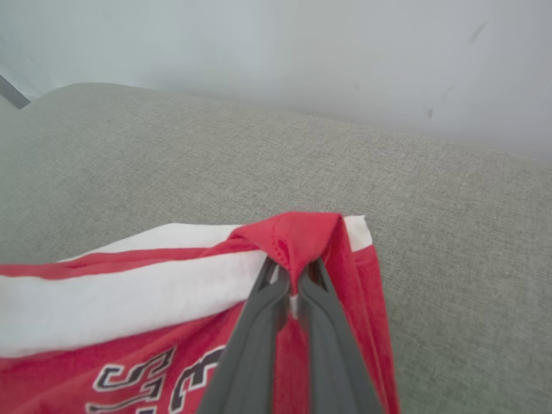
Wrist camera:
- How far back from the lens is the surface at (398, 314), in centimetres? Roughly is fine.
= 12
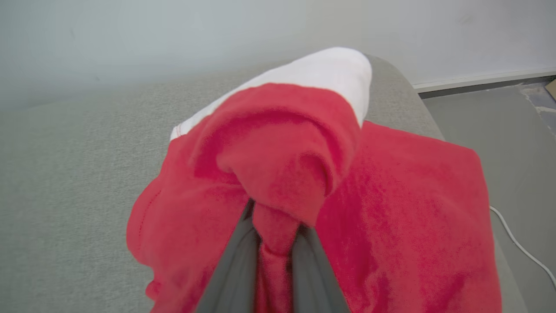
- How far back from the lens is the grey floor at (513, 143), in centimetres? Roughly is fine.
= 63
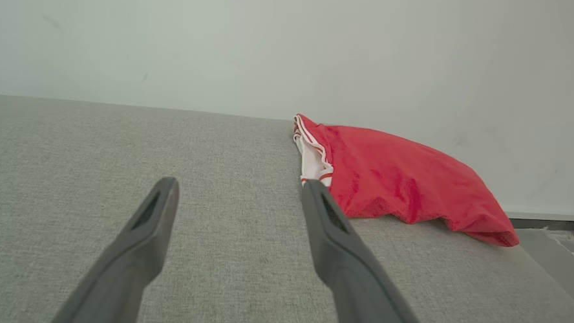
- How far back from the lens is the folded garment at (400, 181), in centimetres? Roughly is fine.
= 34
